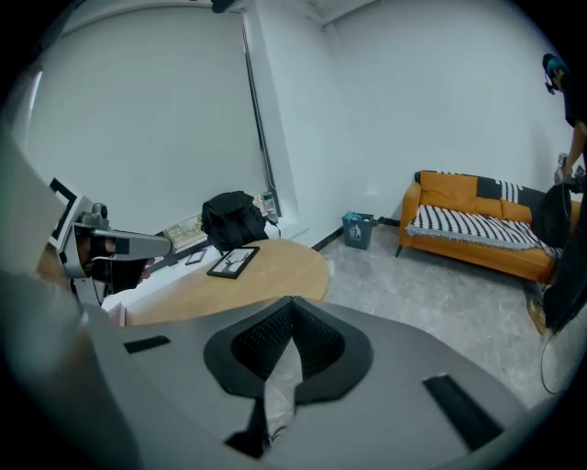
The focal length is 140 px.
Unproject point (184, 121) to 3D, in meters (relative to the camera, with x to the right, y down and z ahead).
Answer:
(-0.669, -0.685, 0.575)

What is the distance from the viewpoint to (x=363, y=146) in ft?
4.229

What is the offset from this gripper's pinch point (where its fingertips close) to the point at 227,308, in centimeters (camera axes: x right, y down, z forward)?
(-17.9, 15.5, 22.9)

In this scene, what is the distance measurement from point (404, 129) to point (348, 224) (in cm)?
109.5

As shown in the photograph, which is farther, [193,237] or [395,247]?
[395,247]

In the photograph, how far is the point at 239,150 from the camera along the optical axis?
0.873 meters

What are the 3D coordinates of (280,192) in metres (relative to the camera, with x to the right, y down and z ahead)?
(-0.114, -0.335, 1.093)

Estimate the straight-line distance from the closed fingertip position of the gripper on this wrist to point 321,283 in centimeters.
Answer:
29.1

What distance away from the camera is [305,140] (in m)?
0.922

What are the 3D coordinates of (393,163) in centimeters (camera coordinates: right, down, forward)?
(102.0, -71.5, 115.6)

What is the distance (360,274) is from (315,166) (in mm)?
896

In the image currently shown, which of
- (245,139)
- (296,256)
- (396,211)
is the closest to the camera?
(296,256)

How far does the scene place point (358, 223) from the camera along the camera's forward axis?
111.6 cm

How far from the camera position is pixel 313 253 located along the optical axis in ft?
1.672

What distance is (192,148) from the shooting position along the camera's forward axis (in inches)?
26.11

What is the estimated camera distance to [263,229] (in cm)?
84.2

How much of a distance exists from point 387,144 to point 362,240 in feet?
3.349

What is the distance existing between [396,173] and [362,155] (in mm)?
423

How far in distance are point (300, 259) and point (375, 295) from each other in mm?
615

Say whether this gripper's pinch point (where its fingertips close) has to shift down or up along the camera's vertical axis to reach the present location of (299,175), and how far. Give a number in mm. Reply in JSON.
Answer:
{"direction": "up", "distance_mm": 471}

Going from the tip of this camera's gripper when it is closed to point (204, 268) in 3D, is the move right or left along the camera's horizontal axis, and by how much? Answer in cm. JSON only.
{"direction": "left", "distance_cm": 39.2}

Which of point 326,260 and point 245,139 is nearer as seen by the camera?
point 245,139

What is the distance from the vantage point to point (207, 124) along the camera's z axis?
67.5cm

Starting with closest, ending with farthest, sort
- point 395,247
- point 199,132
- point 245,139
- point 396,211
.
point 199,132
point 245,139
point 395,247
point 396,211

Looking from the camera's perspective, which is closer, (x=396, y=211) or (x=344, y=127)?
(x=344, y=127)

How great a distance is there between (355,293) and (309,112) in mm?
1353

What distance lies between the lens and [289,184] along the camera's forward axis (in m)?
0.976
